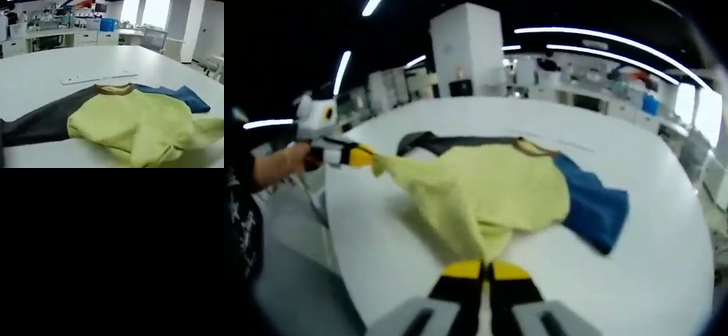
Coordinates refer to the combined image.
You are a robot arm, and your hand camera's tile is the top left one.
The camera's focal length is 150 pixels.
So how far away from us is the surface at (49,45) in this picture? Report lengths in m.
Roughly 3.043 metres.
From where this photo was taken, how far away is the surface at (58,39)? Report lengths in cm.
311.2 centimetres from the camera.
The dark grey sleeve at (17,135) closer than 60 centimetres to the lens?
Yes
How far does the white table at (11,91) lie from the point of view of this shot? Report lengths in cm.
Its depth is about 42.5 centimetres.
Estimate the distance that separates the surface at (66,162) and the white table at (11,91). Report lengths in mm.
Straight line: 361 millimetres.
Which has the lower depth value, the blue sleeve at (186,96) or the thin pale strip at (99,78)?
The blue sleeve is nearer the lens.
